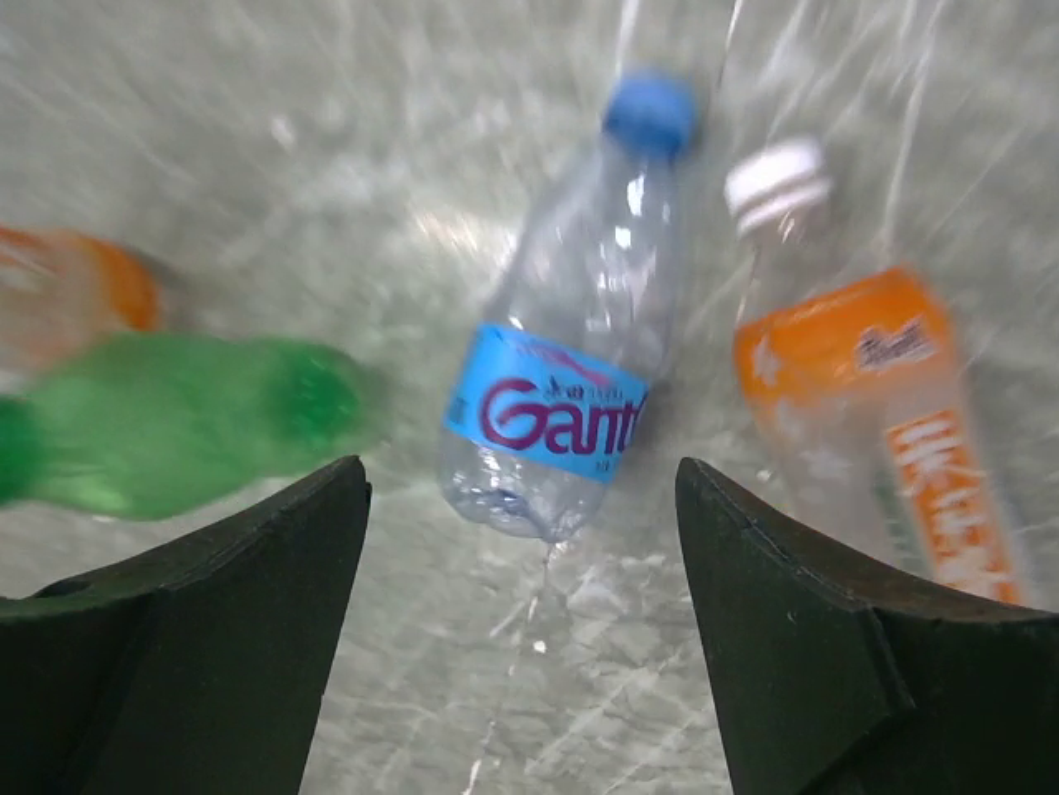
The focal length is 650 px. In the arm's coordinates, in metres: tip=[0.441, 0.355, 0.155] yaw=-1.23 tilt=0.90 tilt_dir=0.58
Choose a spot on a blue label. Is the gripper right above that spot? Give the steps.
Blue label: at (535, 398)
Where the gripper would land: (582, 449)
Offset right in the image ~ -0.013 m
Offset up in the image ~ 0.016 m
Image right, in the arm's axes = (cos(yaw), sin(yaw)) = (cos(-1.23), sin(-1.23)) = (0.334, -0.942)
Image up, in the arm's axes = (-sin(yaw), cos(yaw)) = (0.942, 0.334)
Move = offset right * image right + offset up * image up = -0.013 * (0.334, -0.942) + 0.016 * (0.942, 0.334) = (0.011, 0.018) m
Target = tip + move = (0.441, 0.355) + (0.011, 0.018) = (0.452, 0.373) m
Length of the move = sqrt(0.011**2 + 0.018**2) = 0.021 m
Lined up (within 0.02 m)? 0.021 >= 0.02, so no
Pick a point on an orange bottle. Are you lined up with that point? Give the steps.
Orange bottle: at (848, 356)
Where the gripper would land: (582, 449)
Offset right in the image ~ 0.078 m
Offset up in the image ~ 0.028 m
Image right, in the arm's axes = (cos(yaw), sin(yaw)) = (cos(-1.23), sin(-1.23)) = (0.334, -0.942)
Image up, in the arm's axes = (-sin(yaw), cos(yaw)) = (0.942, 0.334)
Move = offset right * image right + offset up * image up = 0.078 * (0.334, -0.942) + 0.028 * (0.942, 0.334) = (0.052, -0.064) m
Target = tip + move = (0.441, 0.355) + (0.052, -0.064) = (0.493, 0.291) m
Length of the move = sqrt(0.052**2 + (-0.064)**2) = 0.082 m
Lined up (within 0.02 m)? 0.082 >= 0.02, so no
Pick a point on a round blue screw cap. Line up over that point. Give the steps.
Round blue screw cap: at (652, 111)
Where the gripper would land: (582, 449)
Offset right in the image ~ 0.019 m
Offset up in the image ~ 0.114 m
Image right, in the arm's axes = (cos(yaw), sin(yaw)) = (cos(-1.23), sin(-1.23)) = (0.334, -0.942)
Image up, in the arm's axes = (-sin(yaw), cos(yaw)) = (0.942, 0.334)
Move = offset right * image right + offset up * image up = 0.019 * (0.334, -0.942) + 0.114 * (0.942, 0.334) = (0.114, 0.020) m
Target = tip + move = (0.441, 0.355) + (0.114, 0.020) = (0.555, 0.375) m
Length of the move = sqrt(0.114**2 + 0.020**2) = 0.116 m
Lined up to begin with (within 0.02 m)? 0.116 >= 0.02, so no
